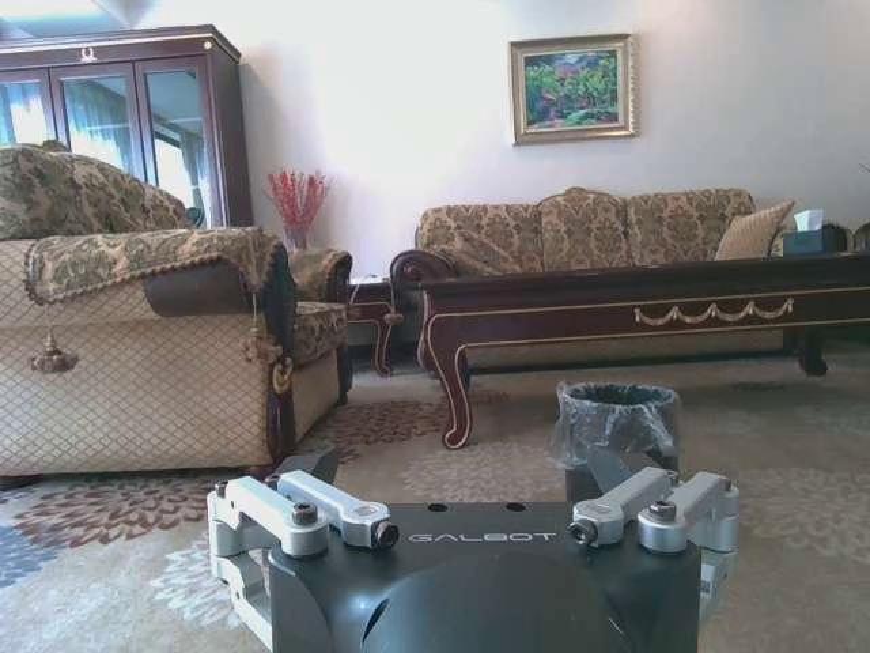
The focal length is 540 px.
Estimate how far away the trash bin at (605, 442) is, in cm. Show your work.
True size ≈ 24.3 cm
Edges: (551, 440), (677, 445)
Apparent size = sqrt((677 - 551)^2 + (445 - 440)^2) = 126 px
Depth = focal length * true size / apparent size = 540 * 24.3 / 126 = 104.1 cm
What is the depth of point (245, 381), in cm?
140.5
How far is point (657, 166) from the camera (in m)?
3.539
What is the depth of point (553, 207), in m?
3.350
